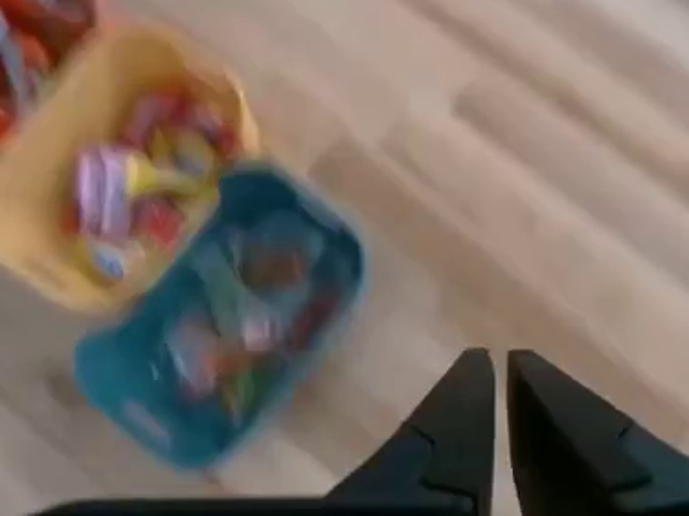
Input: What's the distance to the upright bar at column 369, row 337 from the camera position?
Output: No upright bar in view, so I can't say.
Input: Check whether the distance from the camera to the surface at column 539, row 235 is below 16 centimeters. (Y/N)
Output: N.
